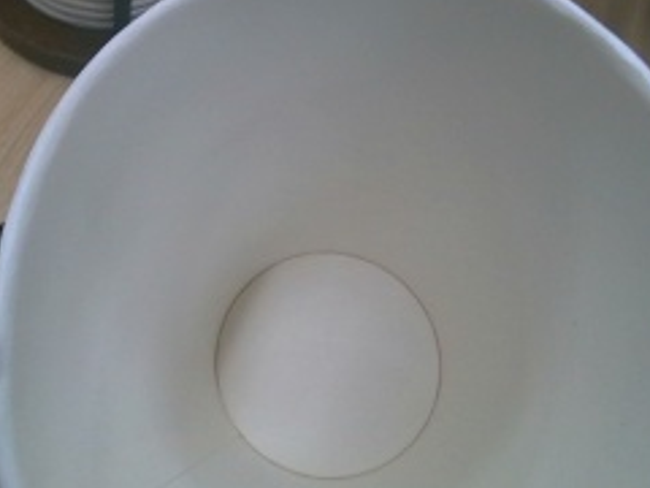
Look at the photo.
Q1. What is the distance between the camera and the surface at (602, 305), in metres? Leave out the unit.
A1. 0.090

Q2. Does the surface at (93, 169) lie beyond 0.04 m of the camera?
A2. Yes

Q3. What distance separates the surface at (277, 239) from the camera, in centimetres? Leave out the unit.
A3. 14.2

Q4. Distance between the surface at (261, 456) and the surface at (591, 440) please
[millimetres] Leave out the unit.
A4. 73

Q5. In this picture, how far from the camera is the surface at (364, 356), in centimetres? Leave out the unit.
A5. 14.7

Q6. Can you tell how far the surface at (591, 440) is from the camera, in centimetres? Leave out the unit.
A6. 8.7

